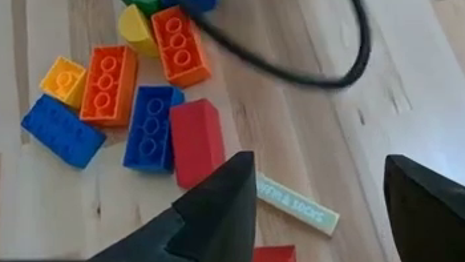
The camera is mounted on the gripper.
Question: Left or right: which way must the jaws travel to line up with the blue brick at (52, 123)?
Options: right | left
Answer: left

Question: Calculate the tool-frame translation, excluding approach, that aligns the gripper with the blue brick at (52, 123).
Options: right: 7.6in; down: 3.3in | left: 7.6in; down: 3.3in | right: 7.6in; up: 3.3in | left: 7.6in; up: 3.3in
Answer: left: 7.6in; down: 3.3in

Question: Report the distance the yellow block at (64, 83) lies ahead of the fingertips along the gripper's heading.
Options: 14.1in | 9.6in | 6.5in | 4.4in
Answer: 9.6in

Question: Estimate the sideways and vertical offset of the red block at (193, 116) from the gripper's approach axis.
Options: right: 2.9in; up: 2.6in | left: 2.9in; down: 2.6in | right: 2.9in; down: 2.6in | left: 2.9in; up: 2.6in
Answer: left: 2.9in; down: 2.6in

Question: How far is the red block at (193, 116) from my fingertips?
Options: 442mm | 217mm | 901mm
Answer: 217mm

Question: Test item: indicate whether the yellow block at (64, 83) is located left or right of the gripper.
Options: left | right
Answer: left

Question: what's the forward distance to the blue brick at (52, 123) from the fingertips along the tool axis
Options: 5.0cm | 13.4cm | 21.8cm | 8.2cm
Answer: 21.8cm

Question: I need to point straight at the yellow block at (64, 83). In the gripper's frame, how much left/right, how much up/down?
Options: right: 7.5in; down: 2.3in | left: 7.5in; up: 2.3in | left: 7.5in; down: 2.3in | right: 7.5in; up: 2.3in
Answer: left: 7.5in; down: 2.3in

